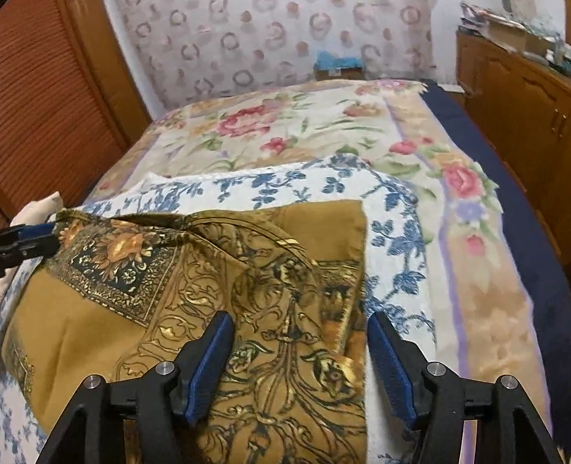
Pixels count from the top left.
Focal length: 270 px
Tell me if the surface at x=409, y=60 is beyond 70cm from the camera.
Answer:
Yes.
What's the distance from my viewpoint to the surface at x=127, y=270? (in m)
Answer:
0.132m.
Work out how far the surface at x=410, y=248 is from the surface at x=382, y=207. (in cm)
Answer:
3.9cm.
